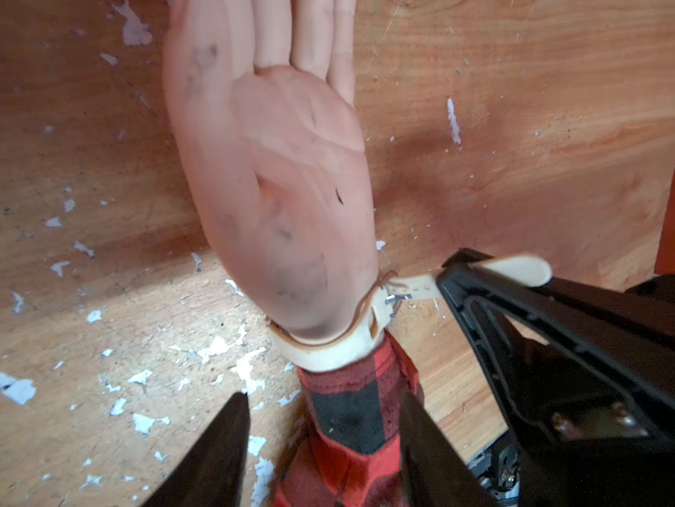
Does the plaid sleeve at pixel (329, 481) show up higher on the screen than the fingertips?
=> no
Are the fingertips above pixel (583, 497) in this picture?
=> yes
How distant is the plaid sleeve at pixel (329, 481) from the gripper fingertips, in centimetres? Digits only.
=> 10.0
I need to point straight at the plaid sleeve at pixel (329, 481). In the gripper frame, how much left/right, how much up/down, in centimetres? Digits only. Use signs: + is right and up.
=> 0.4, -9.7
